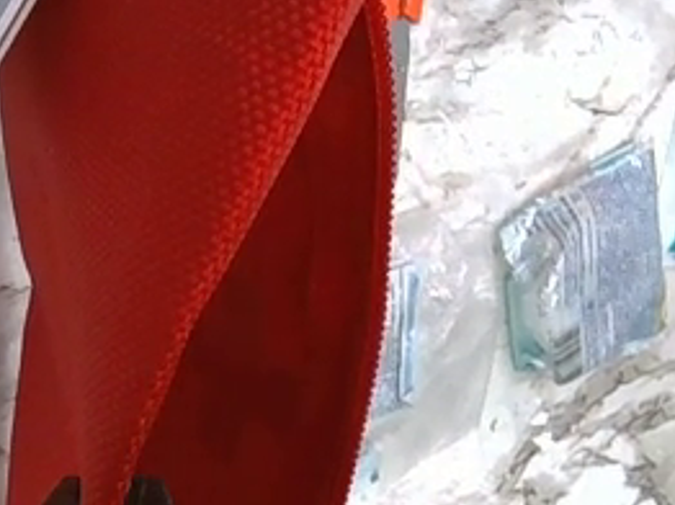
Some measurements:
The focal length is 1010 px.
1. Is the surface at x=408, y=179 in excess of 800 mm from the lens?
no
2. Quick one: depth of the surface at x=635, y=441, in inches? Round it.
17 in
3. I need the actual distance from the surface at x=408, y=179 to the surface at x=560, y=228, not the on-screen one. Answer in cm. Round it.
7 cm
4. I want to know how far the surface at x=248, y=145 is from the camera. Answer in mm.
103 mm
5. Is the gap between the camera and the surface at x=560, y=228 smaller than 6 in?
no
